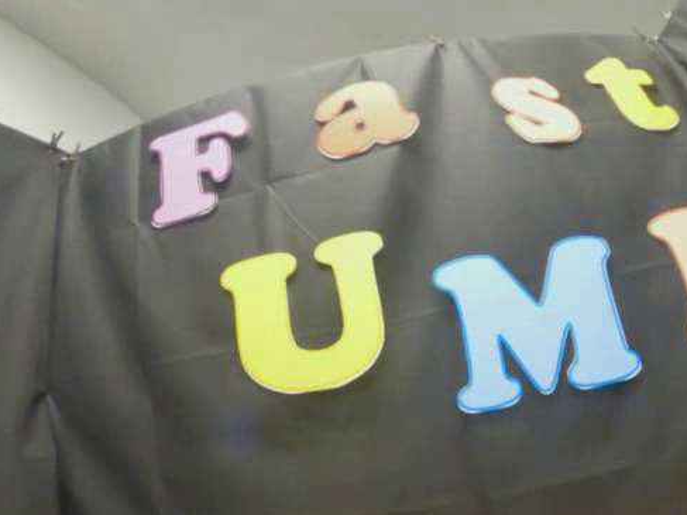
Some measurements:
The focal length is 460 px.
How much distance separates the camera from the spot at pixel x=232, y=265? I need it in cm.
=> approx. 97.4 centimeters
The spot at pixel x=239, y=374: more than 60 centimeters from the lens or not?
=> yep
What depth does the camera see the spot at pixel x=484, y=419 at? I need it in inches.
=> approx. 29.2 inches
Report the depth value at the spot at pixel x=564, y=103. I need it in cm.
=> approx. 94.7 centimeters
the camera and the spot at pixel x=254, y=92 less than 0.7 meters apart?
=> nope
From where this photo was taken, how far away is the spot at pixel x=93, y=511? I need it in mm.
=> approx. 784 millimeters
